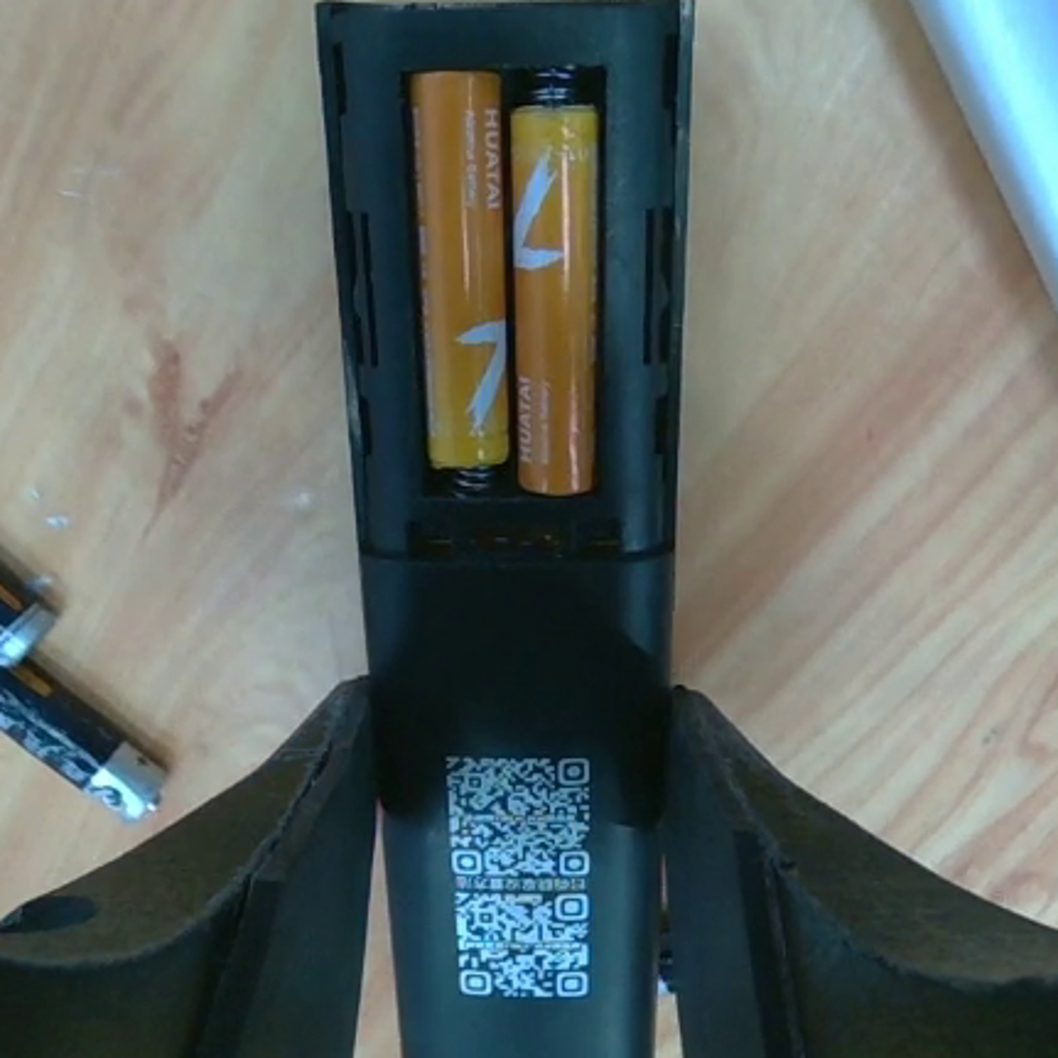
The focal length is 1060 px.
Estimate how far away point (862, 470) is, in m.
0.14
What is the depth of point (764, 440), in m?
0.14
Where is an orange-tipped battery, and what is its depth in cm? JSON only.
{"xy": [460, 202], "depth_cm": 10.8}
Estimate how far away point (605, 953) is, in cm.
14.1
